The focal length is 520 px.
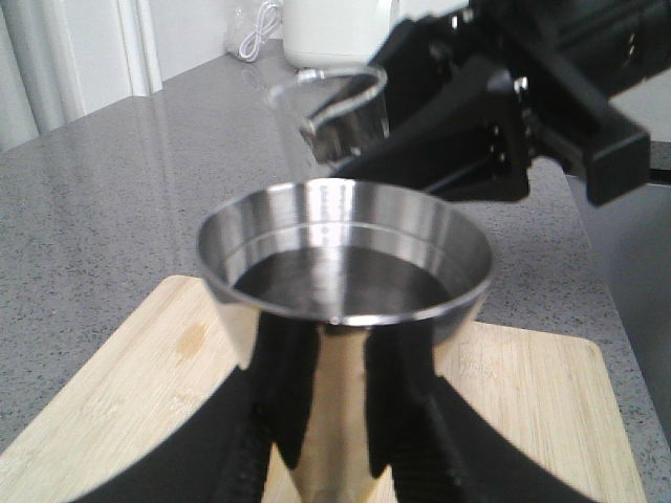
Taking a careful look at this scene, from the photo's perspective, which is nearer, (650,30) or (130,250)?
(650,30)

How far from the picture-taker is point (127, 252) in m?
0.414

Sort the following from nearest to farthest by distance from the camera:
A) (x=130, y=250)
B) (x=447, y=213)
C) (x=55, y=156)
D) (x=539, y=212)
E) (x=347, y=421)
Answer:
(x=347, y=421)
(x=447, y=213)
(x=130, y=250)
(x=539, y=212)
(x=55, y=156)

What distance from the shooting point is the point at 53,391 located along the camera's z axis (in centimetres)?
28.6

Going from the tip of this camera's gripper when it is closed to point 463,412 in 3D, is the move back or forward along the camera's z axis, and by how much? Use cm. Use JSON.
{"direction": "back", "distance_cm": 3.2}

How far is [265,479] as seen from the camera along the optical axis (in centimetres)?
9.4

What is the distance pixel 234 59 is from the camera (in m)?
1.073

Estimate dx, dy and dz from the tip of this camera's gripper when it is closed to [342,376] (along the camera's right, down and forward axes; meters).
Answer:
(0.001, -0.013, -0.047)

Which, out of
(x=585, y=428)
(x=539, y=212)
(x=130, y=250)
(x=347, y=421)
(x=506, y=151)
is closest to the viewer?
(x=347, y=421)

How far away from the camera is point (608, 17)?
195 mm

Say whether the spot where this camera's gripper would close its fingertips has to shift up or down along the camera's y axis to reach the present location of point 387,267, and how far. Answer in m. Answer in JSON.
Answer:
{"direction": "up", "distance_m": 0.025}

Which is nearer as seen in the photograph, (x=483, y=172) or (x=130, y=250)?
(x=483, y=172)

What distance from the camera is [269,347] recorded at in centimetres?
6.9

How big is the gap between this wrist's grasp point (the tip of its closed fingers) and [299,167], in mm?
111

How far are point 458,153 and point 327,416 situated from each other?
0.144 meters

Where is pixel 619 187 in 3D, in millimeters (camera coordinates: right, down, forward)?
(92, -14, 169)

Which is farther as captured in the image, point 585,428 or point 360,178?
point 585,428

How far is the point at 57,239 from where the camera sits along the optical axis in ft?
1.410

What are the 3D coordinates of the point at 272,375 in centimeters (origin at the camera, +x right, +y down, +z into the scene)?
(-0.9, 2.1, 7.4)

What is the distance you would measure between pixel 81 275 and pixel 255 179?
209mm

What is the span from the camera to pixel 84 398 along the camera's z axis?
0.260 m

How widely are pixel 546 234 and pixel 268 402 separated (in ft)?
1.371

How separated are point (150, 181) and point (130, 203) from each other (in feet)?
0.166

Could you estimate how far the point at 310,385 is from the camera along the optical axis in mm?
72

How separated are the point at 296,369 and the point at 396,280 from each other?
0.129 ft

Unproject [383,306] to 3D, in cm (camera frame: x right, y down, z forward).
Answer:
(0.9, 1.5, 10.2)

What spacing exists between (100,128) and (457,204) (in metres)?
0.471
